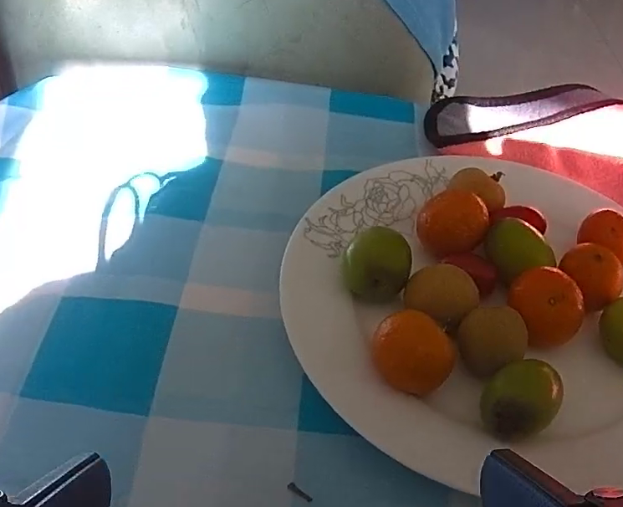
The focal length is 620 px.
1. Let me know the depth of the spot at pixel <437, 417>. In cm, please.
~22.0 cm
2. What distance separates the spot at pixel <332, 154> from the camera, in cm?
~36.1 cm
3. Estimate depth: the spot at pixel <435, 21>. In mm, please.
~384 mm
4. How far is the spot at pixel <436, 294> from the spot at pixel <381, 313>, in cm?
~2.6 cm
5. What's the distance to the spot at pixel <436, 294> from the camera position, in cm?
~24.4 cm
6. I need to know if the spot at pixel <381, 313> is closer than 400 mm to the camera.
Yep
